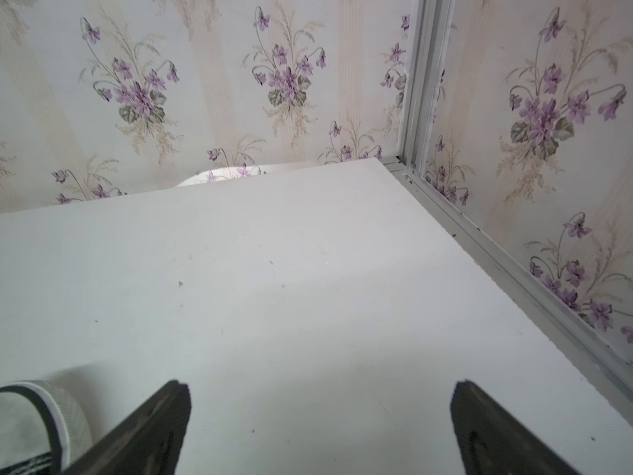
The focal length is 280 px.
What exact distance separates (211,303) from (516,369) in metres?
0.250

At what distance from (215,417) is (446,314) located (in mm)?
193

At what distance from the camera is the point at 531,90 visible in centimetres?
30.8

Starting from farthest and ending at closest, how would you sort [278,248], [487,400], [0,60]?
[0,60], [278,248], [487,400]

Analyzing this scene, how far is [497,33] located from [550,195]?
0.199m

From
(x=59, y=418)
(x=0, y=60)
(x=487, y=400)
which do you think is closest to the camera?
(x=487, y=400)

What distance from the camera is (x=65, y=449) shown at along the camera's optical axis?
14.9cm

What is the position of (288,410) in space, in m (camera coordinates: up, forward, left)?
(-0.109, 0.185, 0.019)

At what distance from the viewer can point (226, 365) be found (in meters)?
0.210

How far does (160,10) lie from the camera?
1.188 ft

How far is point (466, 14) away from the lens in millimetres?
390

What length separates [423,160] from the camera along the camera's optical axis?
1.691 ft

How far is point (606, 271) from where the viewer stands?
0.262 m

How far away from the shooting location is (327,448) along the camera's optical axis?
16.9cm

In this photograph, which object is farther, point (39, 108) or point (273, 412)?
point (39, 108)

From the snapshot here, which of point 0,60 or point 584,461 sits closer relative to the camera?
point 584,461

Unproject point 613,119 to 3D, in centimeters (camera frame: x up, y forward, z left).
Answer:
(9.5, 24.2, -25.7)

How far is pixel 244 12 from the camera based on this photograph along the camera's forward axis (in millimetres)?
386

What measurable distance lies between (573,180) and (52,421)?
451 millimetres

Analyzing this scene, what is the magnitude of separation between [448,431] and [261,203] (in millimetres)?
307

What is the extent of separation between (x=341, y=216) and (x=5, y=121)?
48.1 cm

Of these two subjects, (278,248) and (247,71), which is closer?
(278,248)

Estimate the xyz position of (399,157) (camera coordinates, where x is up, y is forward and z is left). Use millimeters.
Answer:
(154, 575, -172)
